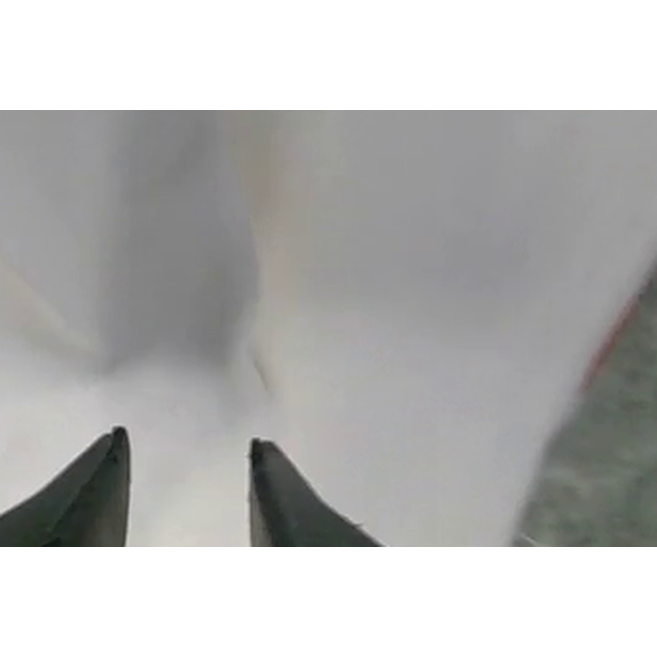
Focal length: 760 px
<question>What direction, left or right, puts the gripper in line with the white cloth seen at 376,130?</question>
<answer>right</answer>
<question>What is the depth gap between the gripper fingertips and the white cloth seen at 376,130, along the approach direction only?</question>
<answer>roughly 7.3 cm</answer>
